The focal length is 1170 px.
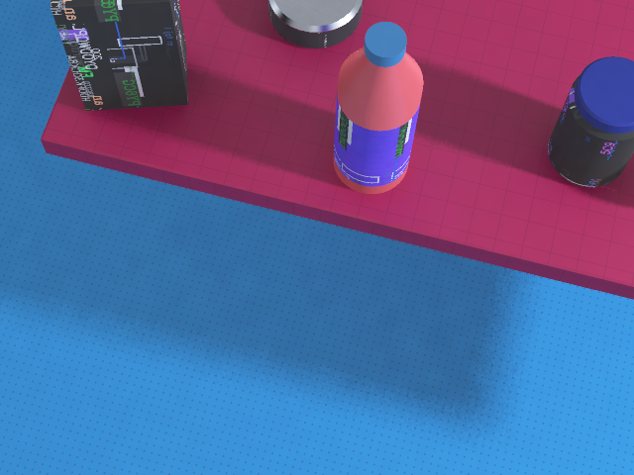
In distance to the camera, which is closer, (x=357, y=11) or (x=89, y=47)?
(x=89, y=47)

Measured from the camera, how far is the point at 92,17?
89.5cm

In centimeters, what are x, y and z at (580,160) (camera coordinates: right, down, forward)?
(21.6, -6.3, 96.3)

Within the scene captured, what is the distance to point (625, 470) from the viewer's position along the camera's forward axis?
5.146 ft

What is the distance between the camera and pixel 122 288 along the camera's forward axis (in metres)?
1.659

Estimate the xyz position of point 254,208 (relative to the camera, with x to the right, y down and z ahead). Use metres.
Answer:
(-0.092, -0.043, 1.710)

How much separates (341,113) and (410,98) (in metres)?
0.060

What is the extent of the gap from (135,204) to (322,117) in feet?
2.414

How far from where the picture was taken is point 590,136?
92.4 cm

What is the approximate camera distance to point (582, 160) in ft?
3.151

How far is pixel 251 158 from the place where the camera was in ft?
3.317

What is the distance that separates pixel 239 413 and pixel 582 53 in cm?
75.4

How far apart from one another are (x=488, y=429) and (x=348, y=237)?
339mm

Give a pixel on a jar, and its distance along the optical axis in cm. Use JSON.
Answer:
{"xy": [595, 125], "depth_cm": 91.3}

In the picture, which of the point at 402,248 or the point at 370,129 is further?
the point at 402,248

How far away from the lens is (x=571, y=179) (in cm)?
99.5

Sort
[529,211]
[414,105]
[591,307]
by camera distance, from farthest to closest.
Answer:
[591,307] → [529,211] → [414,105]

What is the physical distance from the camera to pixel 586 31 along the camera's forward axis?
1066mm
